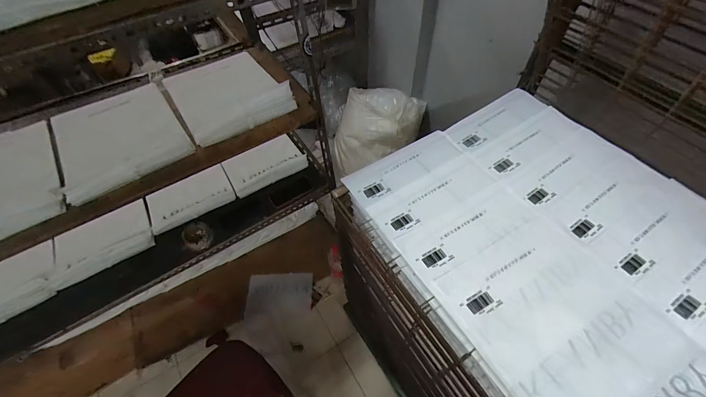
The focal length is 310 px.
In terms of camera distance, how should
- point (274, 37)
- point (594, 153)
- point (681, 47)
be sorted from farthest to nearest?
point (274, 37), point (594, 153), point (681, 47)

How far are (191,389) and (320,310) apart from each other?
579mm

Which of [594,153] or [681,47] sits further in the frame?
[594,153]

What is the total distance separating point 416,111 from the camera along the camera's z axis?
1438 millimetres

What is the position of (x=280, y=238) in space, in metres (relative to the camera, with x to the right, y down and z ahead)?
(-0.365, 0.203, 1.594)

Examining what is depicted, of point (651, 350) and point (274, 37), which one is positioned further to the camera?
point (274, 37)

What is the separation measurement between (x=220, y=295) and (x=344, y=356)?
610mm

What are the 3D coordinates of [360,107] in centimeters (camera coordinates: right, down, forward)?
(3.3, -39.9, 138.5)

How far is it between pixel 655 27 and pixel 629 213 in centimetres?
35.3

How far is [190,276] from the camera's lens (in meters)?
1.41

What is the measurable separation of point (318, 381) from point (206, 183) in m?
0.90

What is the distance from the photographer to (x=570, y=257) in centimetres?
59.3

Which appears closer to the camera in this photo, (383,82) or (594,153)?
(594,153)

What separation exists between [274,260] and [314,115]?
2.781 feet

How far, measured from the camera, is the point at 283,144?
1341 millimetres

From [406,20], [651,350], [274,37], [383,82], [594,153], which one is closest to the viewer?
[651,350]

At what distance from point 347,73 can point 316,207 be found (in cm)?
88.0

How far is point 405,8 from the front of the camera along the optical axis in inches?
55.15

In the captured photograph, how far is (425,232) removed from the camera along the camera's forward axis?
0.65 meters

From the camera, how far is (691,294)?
54.6 centimetres

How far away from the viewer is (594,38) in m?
0.69

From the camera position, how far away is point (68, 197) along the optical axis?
2.554 ft

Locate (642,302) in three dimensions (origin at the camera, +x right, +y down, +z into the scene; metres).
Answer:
(0.500, 0.179, 0.544)
